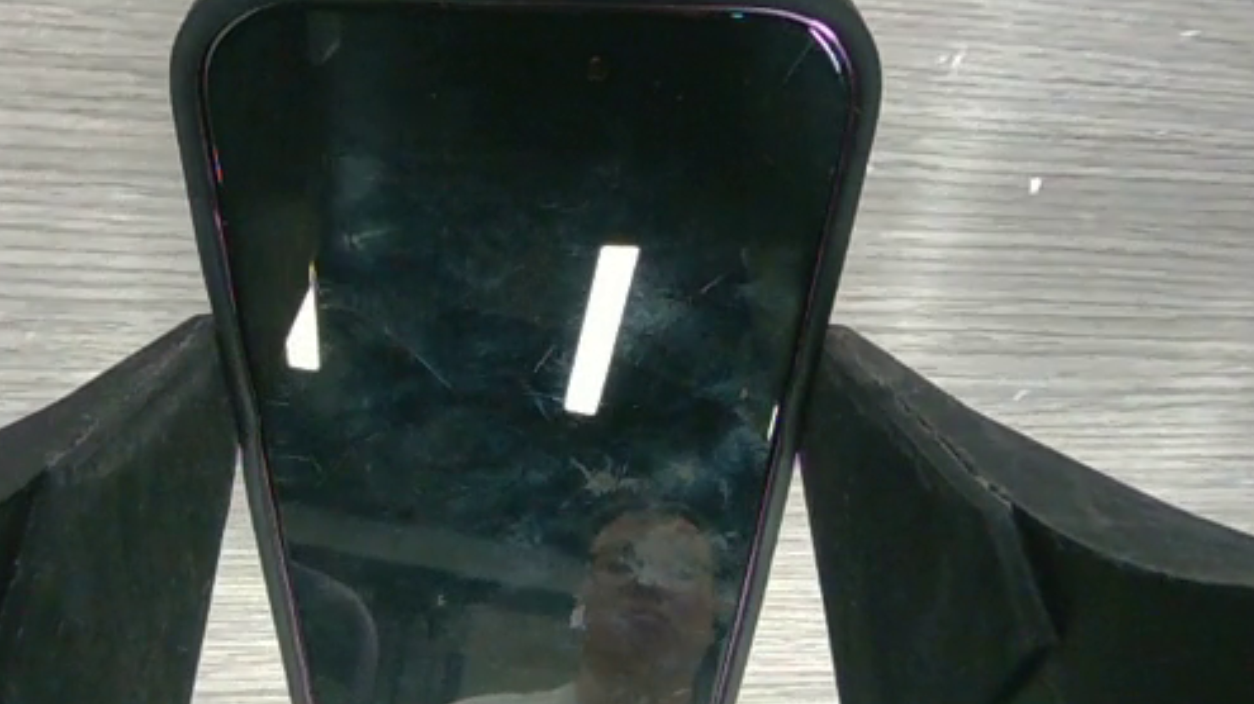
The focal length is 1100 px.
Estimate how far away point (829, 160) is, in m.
0.12
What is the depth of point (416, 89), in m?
0.11
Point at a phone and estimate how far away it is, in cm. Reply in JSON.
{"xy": [528, 140], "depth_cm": 11.5}
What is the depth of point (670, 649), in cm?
16.4
